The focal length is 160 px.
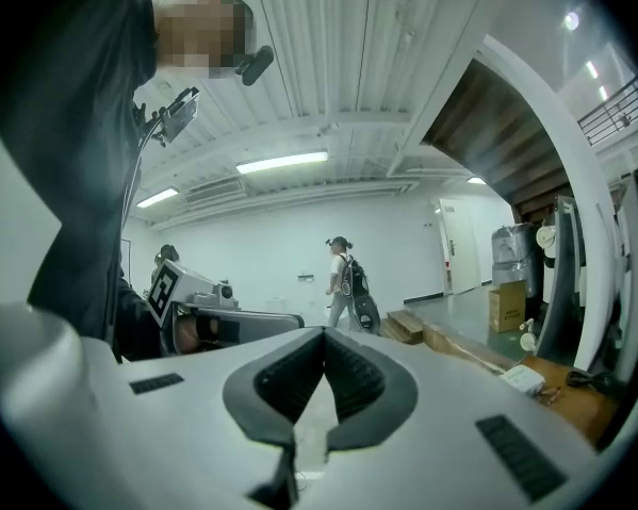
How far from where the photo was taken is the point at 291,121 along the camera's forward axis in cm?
158.2

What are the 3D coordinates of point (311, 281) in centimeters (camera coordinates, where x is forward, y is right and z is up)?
(311.3, -14.6, -51.9)

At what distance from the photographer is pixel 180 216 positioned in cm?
299.6

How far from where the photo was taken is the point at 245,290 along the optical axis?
3.226 m

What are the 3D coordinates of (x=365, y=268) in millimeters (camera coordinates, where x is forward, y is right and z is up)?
(3032, 904, -270)

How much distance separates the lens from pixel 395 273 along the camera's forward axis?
297.0cm

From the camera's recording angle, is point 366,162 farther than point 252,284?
No

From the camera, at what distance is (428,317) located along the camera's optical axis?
6.549 ft

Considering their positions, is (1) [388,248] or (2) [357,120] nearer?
(2) [357,120]

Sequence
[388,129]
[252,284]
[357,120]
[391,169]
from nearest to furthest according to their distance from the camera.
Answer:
[357,120], [388,129], [391,169], [252,284]

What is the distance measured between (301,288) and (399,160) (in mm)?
2822

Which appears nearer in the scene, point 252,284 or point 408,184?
point 408,184

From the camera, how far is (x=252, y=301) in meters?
3.194

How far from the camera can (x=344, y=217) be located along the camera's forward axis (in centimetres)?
315.0

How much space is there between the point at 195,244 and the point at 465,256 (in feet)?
20.413

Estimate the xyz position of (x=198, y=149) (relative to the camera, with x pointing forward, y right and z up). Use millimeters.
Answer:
(1678, -1664, 1438)

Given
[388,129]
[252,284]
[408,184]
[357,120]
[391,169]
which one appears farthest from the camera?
[252,284]

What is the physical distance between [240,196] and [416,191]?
3.703m

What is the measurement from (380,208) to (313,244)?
1.567 meters

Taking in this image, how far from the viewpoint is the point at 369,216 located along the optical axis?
10.203 ft

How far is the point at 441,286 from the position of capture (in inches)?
112.31

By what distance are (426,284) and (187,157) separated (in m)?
4.654

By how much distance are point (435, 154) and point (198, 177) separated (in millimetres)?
3963
